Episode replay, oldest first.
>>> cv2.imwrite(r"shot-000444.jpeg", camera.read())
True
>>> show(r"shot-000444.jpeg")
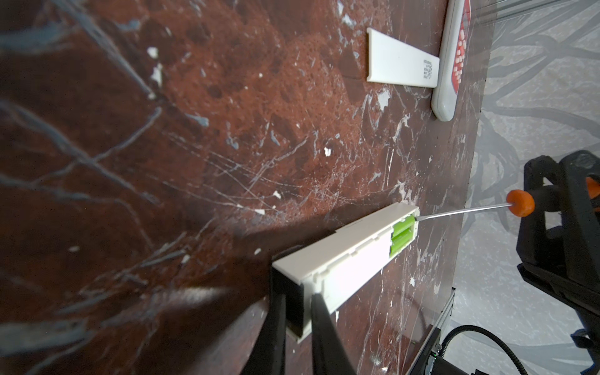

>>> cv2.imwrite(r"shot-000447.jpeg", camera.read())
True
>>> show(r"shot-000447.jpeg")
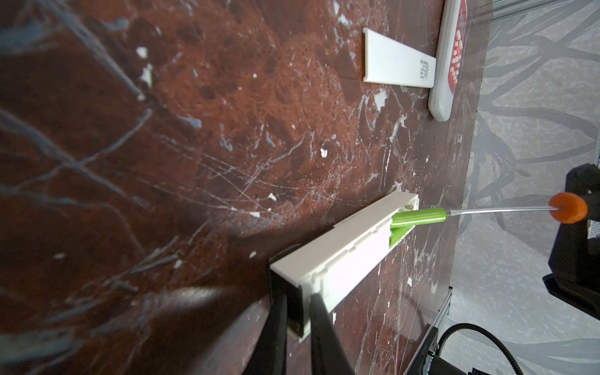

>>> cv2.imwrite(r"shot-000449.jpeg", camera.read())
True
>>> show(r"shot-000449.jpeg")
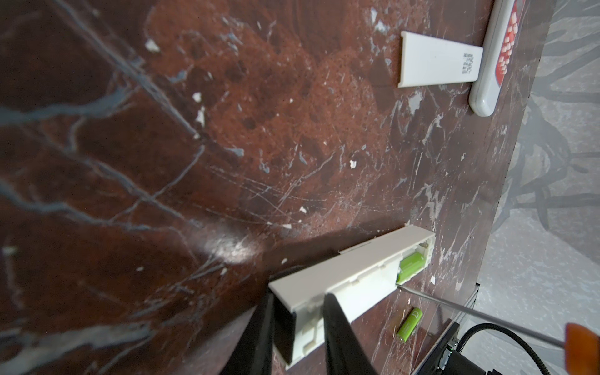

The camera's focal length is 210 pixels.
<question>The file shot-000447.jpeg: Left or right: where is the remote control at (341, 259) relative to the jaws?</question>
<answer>right</answer>
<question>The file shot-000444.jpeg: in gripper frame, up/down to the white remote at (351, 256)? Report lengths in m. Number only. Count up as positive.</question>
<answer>+0.007</answer>
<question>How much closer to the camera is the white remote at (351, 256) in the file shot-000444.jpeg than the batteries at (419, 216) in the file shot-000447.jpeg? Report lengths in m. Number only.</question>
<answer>0.051</answer>
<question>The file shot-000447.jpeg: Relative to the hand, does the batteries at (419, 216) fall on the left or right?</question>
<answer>right</answer>
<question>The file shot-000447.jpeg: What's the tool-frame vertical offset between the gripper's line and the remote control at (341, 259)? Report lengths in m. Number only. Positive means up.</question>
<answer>+0.009</answer>
